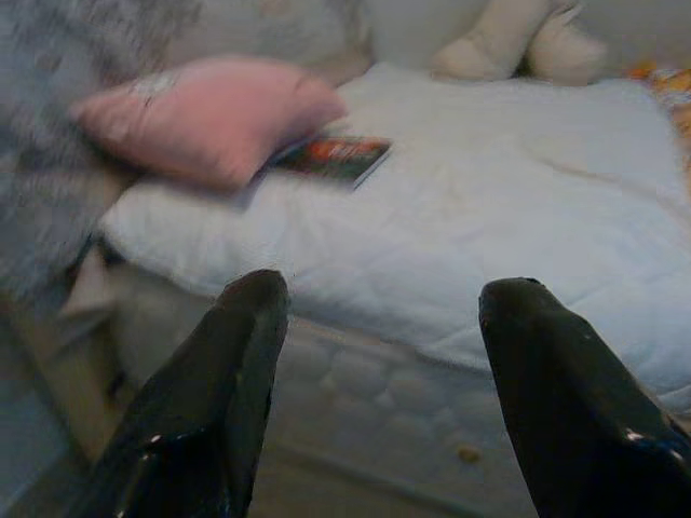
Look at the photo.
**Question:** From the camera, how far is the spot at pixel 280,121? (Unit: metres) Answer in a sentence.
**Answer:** Measured from the camera, the spot at pixel 280,121 is 0.663 m away.

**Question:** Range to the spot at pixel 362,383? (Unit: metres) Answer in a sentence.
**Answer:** The spot at pixel 362,383 is at a depth of 0.510 m.

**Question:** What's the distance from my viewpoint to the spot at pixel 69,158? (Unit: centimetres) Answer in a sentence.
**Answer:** Along the camera's viewing axis, the spot at pixel 69,158 is 56.7 cm out.

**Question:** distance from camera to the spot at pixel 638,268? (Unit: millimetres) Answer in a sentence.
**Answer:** From where the picture was taken, the spot at pixel 638,268 is about 458 mm away.

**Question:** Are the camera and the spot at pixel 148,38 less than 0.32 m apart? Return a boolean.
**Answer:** False

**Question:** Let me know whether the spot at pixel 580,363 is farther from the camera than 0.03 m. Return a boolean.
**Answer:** True

